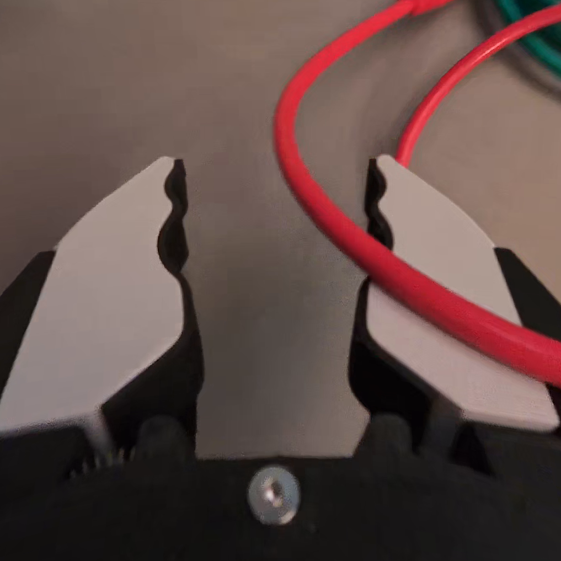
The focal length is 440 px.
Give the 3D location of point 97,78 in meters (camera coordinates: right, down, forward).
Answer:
(-0.087, -0.097, 0.196)

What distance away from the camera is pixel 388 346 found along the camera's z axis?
0.075 metres

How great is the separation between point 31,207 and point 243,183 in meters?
0.103

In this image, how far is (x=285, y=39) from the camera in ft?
0.586

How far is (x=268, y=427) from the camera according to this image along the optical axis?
0.628ft

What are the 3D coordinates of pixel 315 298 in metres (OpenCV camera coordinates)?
(0.014, 0.004, 0.185)

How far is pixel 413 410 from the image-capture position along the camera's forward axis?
2.87 inches

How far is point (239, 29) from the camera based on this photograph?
18.2cm

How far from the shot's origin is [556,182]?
164 mm

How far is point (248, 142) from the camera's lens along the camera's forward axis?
185mm

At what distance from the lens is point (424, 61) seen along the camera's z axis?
169 mm

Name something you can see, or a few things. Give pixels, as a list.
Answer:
- red cord (324,217)
